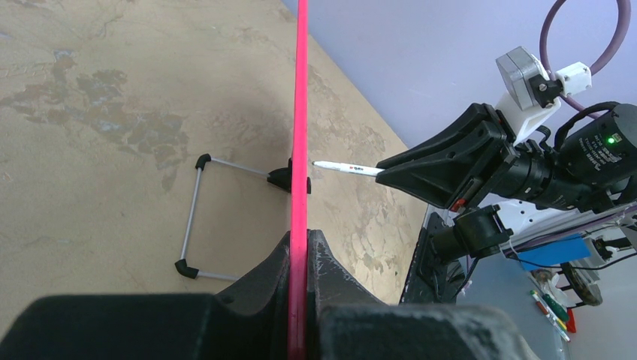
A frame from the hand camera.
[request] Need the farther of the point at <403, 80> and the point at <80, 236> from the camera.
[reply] the point at <403, 80>
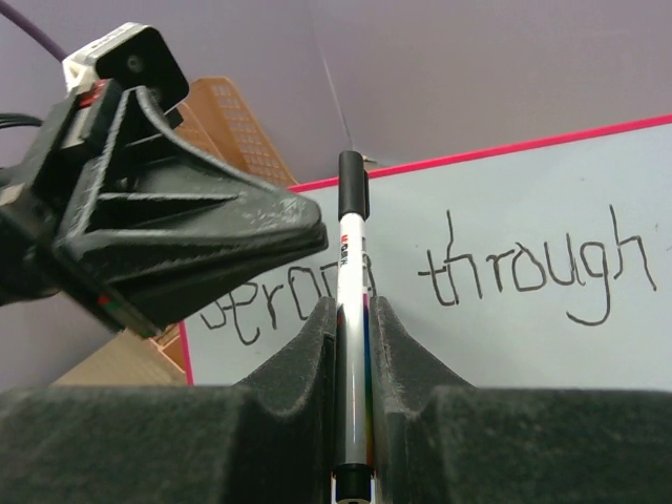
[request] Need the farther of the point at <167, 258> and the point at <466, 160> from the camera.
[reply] the point at <466, 160>
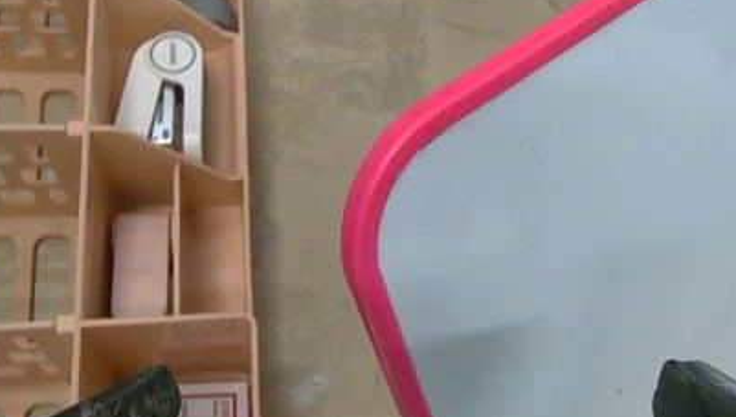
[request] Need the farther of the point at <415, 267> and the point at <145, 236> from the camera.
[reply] the point at <145, 236>
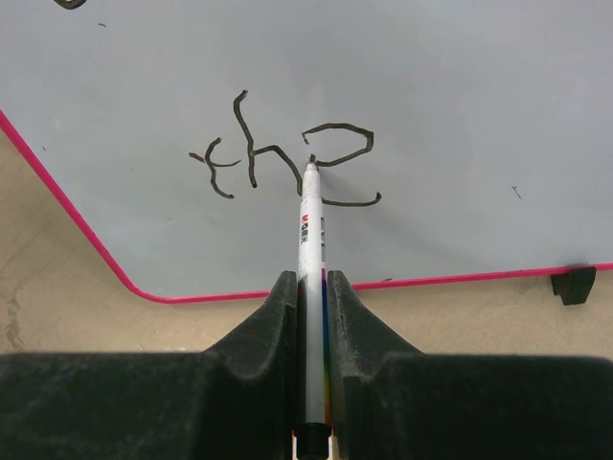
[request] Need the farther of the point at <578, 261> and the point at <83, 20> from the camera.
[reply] the point at <578, 261>
